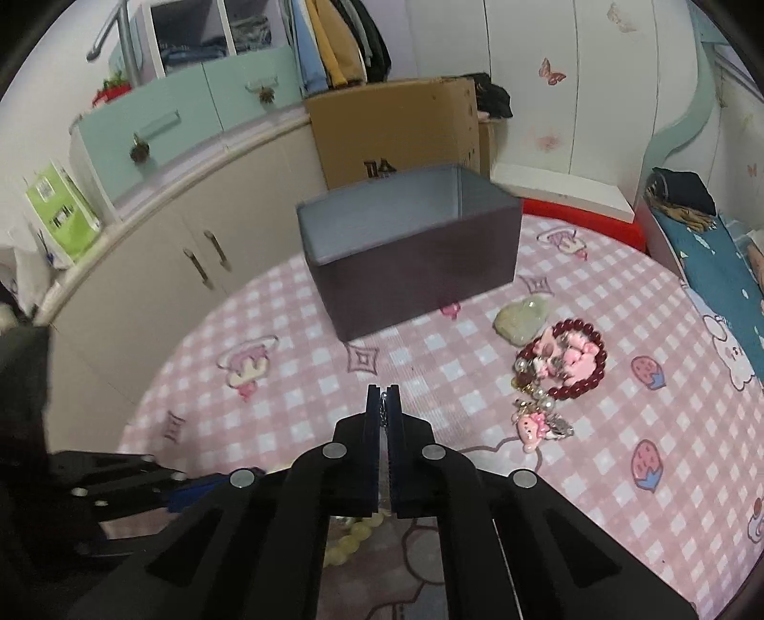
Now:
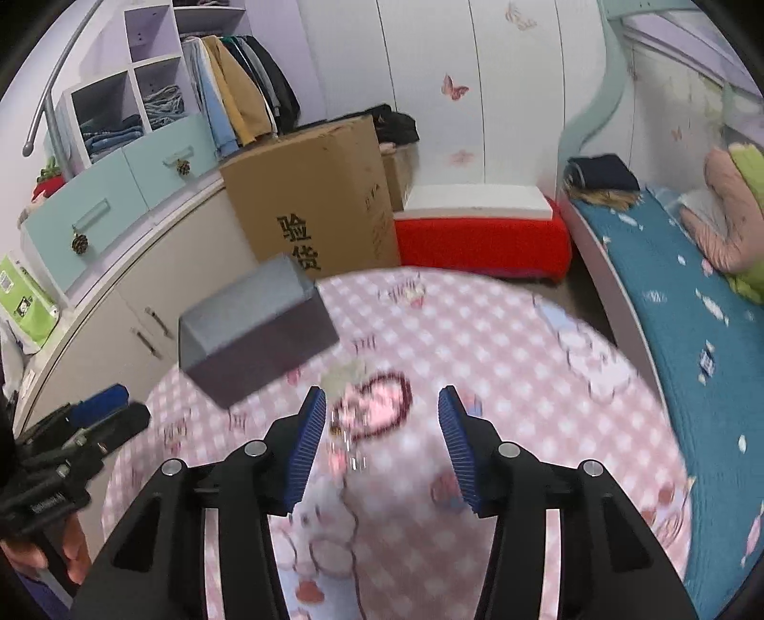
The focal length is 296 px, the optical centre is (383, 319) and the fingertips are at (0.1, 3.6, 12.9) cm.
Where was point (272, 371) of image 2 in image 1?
[419, 298]
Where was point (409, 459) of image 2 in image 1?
[609, 426]
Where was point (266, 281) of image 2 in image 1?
[421, 185]
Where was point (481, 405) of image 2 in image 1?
[662, 374]
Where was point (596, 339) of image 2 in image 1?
[728, 331]
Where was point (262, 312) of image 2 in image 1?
[425, 217]
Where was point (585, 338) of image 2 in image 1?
[722, 328]
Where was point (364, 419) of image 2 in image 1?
[562, 370]
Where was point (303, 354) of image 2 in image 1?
[464, 282]
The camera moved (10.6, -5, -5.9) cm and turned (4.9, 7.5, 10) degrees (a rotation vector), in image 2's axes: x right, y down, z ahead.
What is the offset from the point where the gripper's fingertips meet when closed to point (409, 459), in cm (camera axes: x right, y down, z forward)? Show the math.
In image 1: (609, 426)
Lens distortion: too large to triangulate
Depth: about 19.7 cm
Right of the camera: about 1.9 cm
Down from the camera: about 10.1 cm
Offset = (right, down, depth) - fingertips = (1.9, 10.1, 19.7) - (0.1, 3.6, 12.9) = (1.8, 6.5, 6.8) cm
If I closed now, would that point be between the fingertips? no
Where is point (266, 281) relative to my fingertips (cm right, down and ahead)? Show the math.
In image 1: (421, 185)
Lens distortion: too large to triangulate
Depth: about 28.7 cm
Right of the camera: about -12.1 cm
Down from the camera: about -4.0 cm
Offset = (right, down, depth) - fingertips = (-12.1, -4.0, 28.7) - (0.1, 3.6, 12.9) = (-12.2, -7.6, 15.8) cm
If I closed now, would that point be between the fingertips? no
